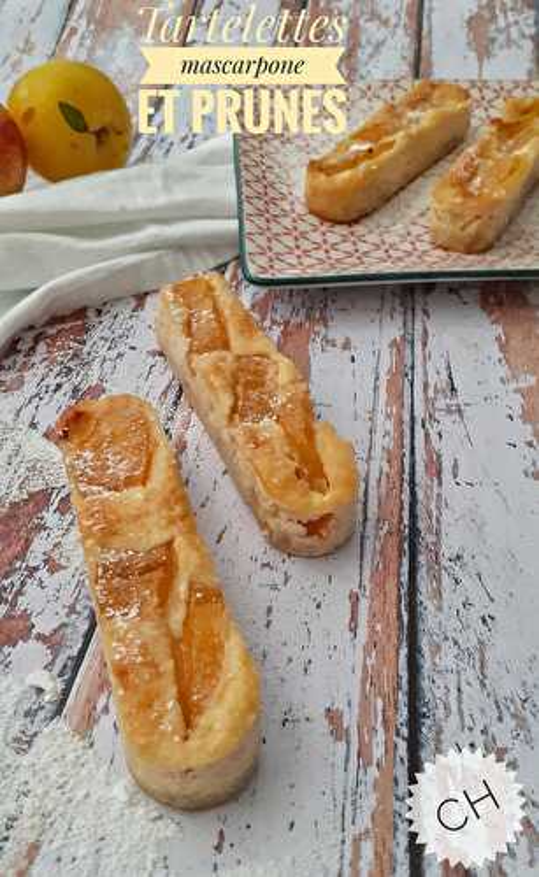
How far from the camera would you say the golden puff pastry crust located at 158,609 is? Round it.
Around 46 cm
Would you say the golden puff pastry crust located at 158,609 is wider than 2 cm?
Yep
